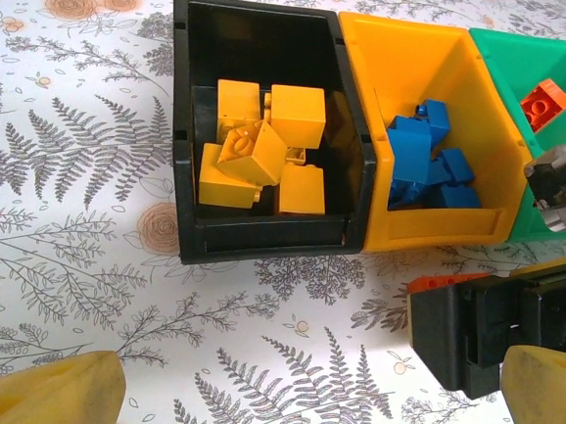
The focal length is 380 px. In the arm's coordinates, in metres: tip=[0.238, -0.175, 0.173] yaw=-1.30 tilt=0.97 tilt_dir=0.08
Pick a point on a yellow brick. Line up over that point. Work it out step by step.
Yellow brick: at (298, 108)
Spot straight below the gripper: (243, 405)
Gap right in the image ~ 0.018 m
Gap up in the image ~ 0.186 m
Image right, in the arm's axes = (cos(yaw), sin(yaw)) = (cos(-1.30), sin(-1.30)) = (0.267, -0.964)
Image up, in the arm's axes = (-sin(yaw), cos(yaw)) = (0.964, 0.267)
Move = gap right * image right + gap up * image up = 0.018 * (0.267, -0.964) + 0.186 * (0.964, 0.267) = (0.184, 0.032) m
New position = tip + move = (0.238, -0.175) + (0.184, 0.032) = (0.422, -0.143) m
Distance to move = sqrt(0.184**2 + 0.032**2) = 0.187 m
Already lined up (within 0.02 m)? 0.187 >= 0.02, so no
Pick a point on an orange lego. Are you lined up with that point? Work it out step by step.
Orange lego: at (546, 103)
Spot straight below the gripper: (243, 405)
Gap right in the image ~ 0.242 m
Gap up in the image ~ 0.238 m
Image right, in the arm's axes = (cos(yaw), sin(yaw)) = (cos(-1.30), sin(-1.30)) = (0.267, -0.964)
Image up, in the arm's axes = (-sin(yaw), cos(yaw)) = (0.964, 0.267)
Move = gap right * image right + gap up * image up = 0.242 * (0.267, -0.964) + 0.238 * (0.964, 0.267) = (0.294, -0.170) m
New position = tip + move = (0.238, -0.175) + (0.294, -0.170) = (0.532, -0.345) m
Distance to move = sqrt(0.294**2 + (-0.170)**2) = 0.340 m
Lined up (within 0.02 m)? 0.340 >= 0.02, so no
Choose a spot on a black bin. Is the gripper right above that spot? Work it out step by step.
Black bin: at (228, 39)
Spot straight below the gripper: (243, 405)
Gap right in the image ~ -0.035 m
Gap up in the image ~ 0.248 m
Image right, in the arm's axes = (cos(yaw), sin(yaw)) = (cos(-1.30), sin(-1.30)) = (0.267, -0.964)
Image up, in the arm's axes = (-sin(yaw), cos(yaw)) = (0.964, 0.267)
Move = gap right * image right + gap up * image up = -0.035 * (0.267, -0.964) + 0.248 * (0.964, 0.267) = (0.230, 0.100) m
New position = tip + move = (0.238, -0.175) + (0.230, 0.100) = (0.468, -0.075) m
Distance to move = sqrt(0.230**2 + 0.100**2) = 0.251 m
Lined up (within 0.02 m)? 0.251 >= 0.02, so no
